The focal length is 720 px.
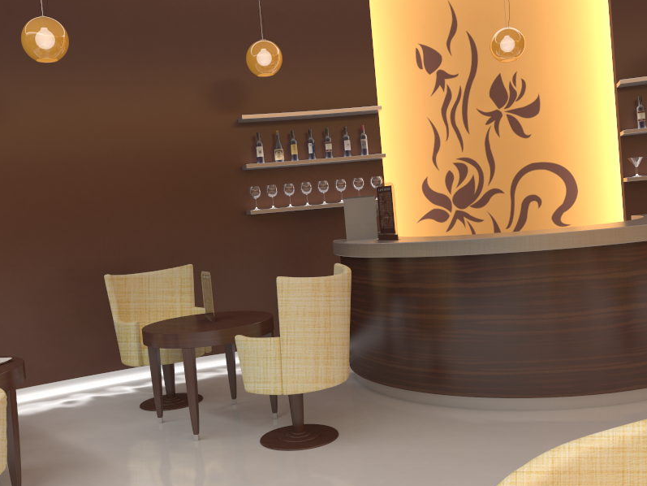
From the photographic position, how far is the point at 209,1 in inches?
261

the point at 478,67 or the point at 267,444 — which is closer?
the point at 267,444

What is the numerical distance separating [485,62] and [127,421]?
16.6 ft

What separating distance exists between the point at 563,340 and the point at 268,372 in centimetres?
183

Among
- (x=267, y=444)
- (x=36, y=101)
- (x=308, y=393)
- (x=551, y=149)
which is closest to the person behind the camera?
(x=267, y=444)

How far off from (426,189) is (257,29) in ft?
7.98

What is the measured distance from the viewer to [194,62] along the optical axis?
21.7 feet

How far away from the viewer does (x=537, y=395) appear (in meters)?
4.48

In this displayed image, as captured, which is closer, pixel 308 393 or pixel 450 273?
pixel 450 273

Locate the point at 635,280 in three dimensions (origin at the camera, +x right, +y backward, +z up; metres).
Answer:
(1.91, -4.46, -0.23)

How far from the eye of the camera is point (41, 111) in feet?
19.8

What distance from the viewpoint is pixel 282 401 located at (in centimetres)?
525

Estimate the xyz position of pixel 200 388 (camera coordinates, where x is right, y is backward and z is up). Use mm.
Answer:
(-1002, -5837, -1183)

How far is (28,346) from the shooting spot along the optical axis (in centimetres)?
596

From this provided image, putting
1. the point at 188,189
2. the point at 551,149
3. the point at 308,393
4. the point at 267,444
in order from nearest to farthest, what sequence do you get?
1. the point at 267,444
2. the point at 308,393
3. the point at 188,189
4. the point at 551,149

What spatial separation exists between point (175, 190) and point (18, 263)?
1491mm

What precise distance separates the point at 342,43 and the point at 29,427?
4.35 meters

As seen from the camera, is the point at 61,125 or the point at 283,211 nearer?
the point at 61,125

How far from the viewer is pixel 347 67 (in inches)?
272

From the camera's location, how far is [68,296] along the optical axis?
6.14m

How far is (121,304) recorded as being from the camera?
5.49m

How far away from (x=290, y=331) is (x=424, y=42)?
15.3ft

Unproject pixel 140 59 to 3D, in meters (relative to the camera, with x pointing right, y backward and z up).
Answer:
(-1.64, -6.42, 1.65)
